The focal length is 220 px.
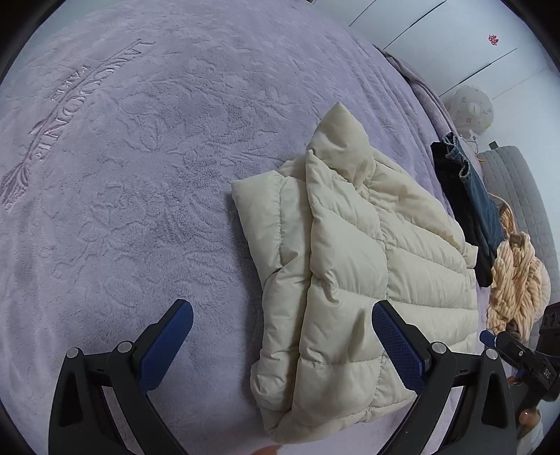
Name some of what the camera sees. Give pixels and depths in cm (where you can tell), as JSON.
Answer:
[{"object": "cream quilted puffer jacket", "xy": [354, 280], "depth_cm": 10.9}, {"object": "purple bedspread", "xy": [123, 175], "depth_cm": 10.5}, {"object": "grey padded headboard", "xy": [518, 196]}, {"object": "tan chunky knit", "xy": [518, 280]}]

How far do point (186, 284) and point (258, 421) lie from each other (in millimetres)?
106

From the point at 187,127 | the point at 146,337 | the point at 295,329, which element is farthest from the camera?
the point at 187,127

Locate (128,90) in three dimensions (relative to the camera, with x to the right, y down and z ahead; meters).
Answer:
(-0.128, -0.123, 0.113)

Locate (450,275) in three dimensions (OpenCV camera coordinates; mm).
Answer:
(172, 38, 167)

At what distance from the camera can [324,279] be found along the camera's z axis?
0.335 ft

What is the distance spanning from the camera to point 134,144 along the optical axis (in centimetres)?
11.2

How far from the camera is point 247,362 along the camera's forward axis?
117mm

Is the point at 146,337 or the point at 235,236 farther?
the point at 235,236

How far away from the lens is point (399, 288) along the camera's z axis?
0.13 metres

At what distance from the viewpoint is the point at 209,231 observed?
12.7 centimetres

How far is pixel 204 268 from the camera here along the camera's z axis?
12.0cm

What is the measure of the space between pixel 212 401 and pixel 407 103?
71.7 centimetres

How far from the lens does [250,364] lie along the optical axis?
0.385 feet

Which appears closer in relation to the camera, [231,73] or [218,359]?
[218,359]

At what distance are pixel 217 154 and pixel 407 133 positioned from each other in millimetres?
375

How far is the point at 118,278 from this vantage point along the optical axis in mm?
93
